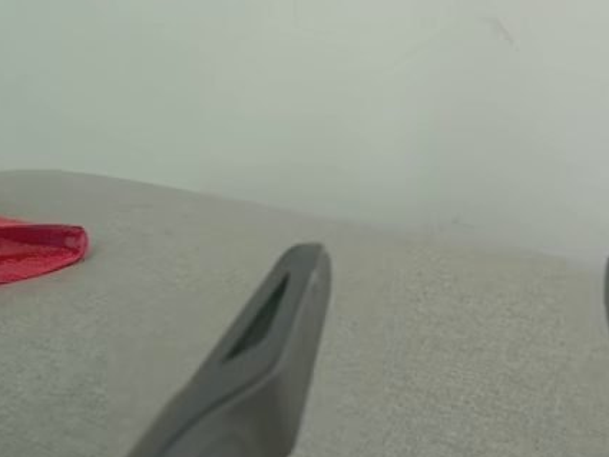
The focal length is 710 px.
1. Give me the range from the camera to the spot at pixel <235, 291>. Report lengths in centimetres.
40.8
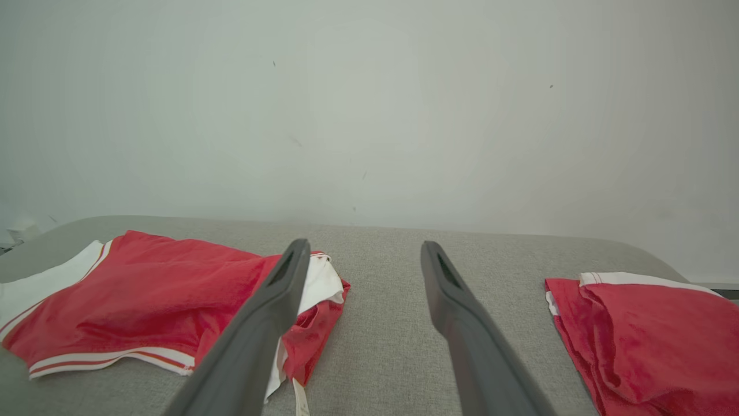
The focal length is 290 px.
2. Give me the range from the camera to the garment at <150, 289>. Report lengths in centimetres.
25.8
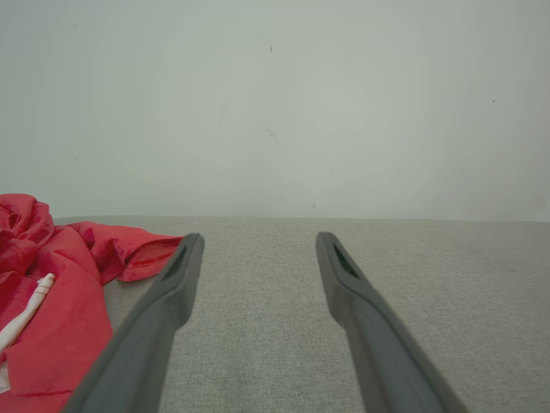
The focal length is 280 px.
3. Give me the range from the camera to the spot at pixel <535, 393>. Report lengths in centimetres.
21.2
